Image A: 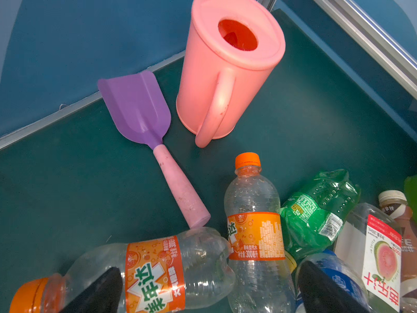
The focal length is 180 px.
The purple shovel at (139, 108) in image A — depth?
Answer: Roughly 23.3 centimeters.
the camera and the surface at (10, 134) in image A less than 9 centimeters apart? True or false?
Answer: False.
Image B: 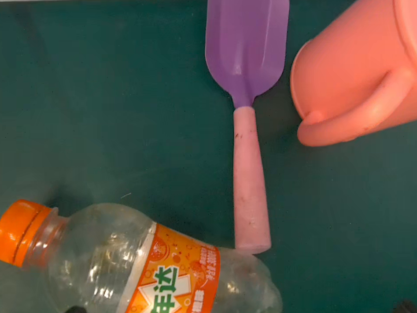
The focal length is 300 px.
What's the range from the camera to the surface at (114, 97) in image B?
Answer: The depth is 22.2 centimeters.
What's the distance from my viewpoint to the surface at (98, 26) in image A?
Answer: It's about 22.0 centimeters away.
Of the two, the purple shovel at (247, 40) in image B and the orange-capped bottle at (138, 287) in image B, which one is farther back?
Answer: That would be the purple shovel.
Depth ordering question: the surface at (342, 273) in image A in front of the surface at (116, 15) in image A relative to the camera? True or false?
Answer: True.
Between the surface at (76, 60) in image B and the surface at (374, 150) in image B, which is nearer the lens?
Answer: The surface at (76, 60) in image B, I think.
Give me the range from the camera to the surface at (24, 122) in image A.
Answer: Around 21.2 centimeters.
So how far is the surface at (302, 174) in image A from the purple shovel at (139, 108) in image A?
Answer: I get 25.8 centimeters.
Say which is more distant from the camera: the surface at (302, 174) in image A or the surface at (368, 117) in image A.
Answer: The surface at (368, 117) in image A is more distant.
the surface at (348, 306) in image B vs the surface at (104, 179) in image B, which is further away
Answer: That's the surface at (348, 306) in image B.
